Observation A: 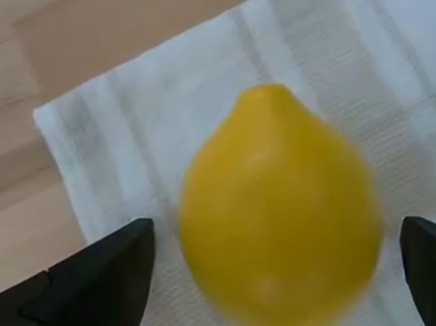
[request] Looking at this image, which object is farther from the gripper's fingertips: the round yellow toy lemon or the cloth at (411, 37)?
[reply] The cloth.
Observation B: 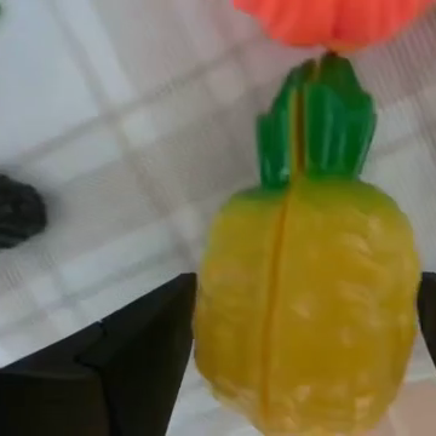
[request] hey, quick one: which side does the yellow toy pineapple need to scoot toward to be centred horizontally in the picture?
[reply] Left.
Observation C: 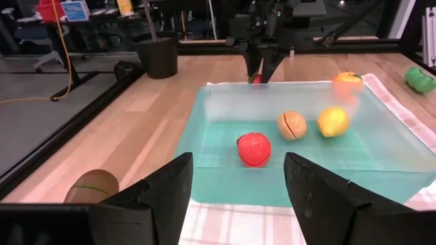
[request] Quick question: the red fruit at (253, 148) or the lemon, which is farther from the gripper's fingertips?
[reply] The lemon.
